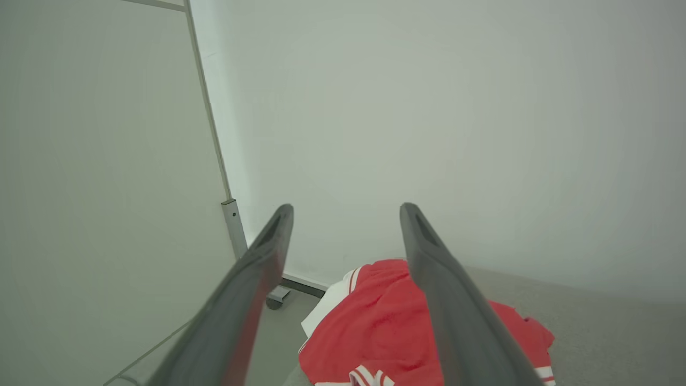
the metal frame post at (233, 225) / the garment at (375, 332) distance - 0.662m
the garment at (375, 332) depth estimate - 0.321m
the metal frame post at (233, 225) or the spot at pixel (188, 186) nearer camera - the spot at pixel (188, 186)
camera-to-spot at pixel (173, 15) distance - 0.611m
